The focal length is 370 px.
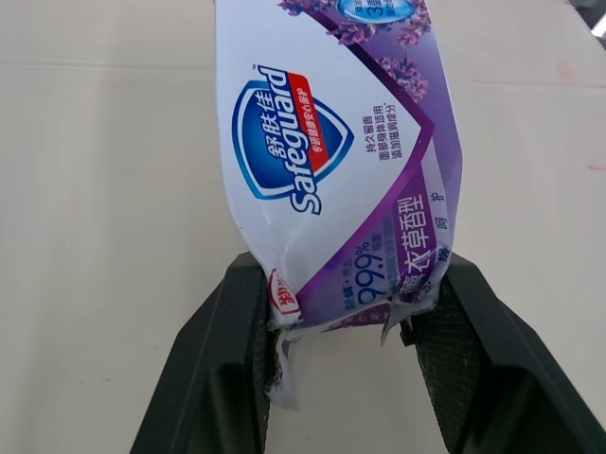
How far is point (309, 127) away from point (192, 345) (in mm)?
54

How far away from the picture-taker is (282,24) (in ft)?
0.325

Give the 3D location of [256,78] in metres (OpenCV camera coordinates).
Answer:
(-0.012, -0.038, 0.092)

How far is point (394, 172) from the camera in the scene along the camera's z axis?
8.0cm

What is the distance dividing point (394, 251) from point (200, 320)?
0.039 m

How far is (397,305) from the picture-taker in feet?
0.242

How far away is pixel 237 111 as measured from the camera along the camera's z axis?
0.089m

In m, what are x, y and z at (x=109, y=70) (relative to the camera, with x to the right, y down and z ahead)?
(-0.087, -0.070, 0.162)

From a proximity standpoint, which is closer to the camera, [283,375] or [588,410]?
[588,410]

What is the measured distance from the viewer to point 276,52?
0.096 meters

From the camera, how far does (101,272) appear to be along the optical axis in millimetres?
114

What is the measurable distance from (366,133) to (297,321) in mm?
45

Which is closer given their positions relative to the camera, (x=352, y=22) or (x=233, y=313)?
(x=233, y=313)

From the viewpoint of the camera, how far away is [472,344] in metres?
0.062

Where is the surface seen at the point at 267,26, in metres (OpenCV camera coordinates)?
(-0.010, -0.054, 0.099)

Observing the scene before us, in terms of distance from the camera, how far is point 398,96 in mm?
90

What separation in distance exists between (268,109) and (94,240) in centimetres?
7.5

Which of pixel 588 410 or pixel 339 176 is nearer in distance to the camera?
pixel 588 410

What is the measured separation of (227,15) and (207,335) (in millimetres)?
85

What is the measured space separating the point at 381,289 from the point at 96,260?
3.63 inches

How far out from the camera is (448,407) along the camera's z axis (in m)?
0.072
